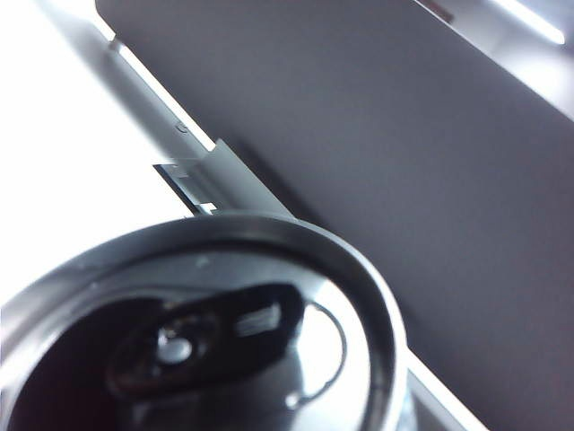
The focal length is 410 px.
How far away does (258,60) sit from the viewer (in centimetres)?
56.4

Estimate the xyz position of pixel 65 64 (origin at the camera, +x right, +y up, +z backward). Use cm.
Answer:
(-32.7, 21.6, -59.0)

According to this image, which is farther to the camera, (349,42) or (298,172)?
(298,172)

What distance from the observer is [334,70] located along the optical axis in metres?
0.512

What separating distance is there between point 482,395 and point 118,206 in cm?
46.0

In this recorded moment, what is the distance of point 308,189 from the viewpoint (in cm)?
54.8

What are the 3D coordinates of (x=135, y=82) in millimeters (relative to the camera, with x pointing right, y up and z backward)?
(-263, 222, -689)

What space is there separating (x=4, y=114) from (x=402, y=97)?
43.4cm

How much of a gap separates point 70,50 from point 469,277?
65.4 centimetres

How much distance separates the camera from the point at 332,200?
0.533m

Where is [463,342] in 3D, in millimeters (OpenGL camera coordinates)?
(198, -148, -474)

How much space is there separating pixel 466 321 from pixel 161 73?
57.2 centimetres

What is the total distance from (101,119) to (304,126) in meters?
0.267

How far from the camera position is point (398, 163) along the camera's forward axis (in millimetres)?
486

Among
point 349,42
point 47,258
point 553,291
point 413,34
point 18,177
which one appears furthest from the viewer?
point 349,42

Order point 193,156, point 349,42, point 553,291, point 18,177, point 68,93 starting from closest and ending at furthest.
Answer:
point 18,177 < point 553,291 < point 349,42 < point 68,93 < point 193,156

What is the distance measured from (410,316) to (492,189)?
0.177 metres

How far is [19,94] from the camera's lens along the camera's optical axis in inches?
18.53

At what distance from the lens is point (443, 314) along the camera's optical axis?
1.575 ft

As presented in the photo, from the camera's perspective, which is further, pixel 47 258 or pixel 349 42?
pixel 349 42

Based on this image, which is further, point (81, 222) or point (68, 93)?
point (68, 93)

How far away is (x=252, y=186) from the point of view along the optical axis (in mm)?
557

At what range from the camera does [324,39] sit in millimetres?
515
